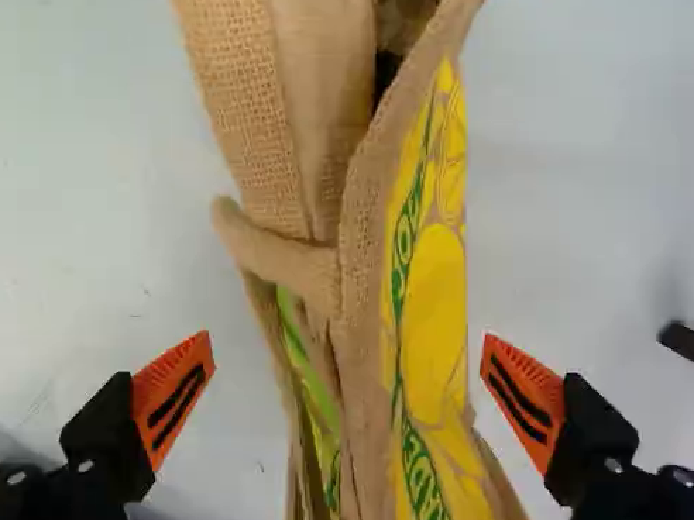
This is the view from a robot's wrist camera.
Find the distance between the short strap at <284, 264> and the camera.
0.097 m.
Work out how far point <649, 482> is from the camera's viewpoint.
0.101 m.
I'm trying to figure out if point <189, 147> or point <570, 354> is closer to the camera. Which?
Point <189, 147>.
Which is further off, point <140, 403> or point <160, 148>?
Point <160, 148>.
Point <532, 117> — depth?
0.358 m.
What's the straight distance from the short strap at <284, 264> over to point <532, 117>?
0.368 m.
